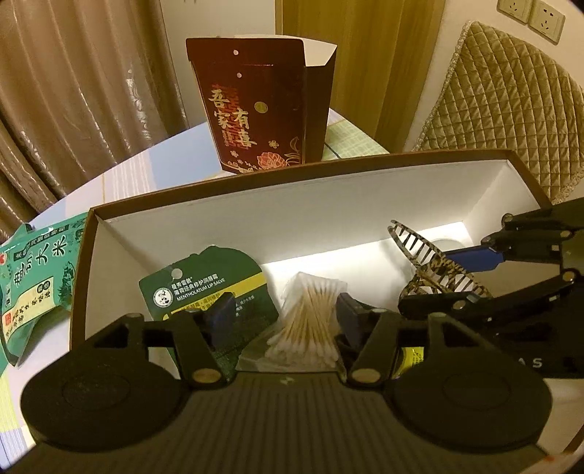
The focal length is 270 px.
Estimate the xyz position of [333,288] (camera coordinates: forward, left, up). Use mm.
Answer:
(215, -37, -45)

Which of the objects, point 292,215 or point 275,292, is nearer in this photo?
point 292,215

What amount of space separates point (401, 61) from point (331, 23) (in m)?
0.273

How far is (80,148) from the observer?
3.051ft

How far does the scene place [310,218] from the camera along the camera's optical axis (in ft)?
0.659

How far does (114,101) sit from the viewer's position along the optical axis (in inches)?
34.51

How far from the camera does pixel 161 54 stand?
0.863m

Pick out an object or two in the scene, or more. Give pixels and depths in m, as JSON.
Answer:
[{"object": "container", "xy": [120, 233], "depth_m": 0.166}, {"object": "maroon gift bag", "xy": [256, 109], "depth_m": 0.216}, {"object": "dark green lip salve card", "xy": [208, 288], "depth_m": 0.187}, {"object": "cotton swabs", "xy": [310, 321], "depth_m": 0.191}]

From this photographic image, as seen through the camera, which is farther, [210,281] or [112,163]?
[112,163]

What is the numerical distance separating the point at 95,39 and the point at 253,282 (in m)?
1.100

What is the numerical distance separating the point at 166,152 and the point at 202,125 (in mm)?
68

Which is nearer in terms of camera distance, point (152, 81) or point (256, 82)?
point (256, 82)

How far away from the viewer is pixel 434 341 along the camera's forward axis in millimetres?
69

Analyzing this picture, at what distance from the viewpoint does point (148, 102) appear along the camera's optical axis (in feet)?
3.201

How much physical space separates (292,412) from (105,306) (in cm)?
14.3

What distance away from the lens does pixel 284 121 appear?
0.726ft

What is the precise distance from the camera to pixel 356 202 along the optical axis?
19.5cm

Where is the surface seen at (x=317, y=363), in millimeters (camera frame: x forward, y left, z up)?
(172, -21, -90)
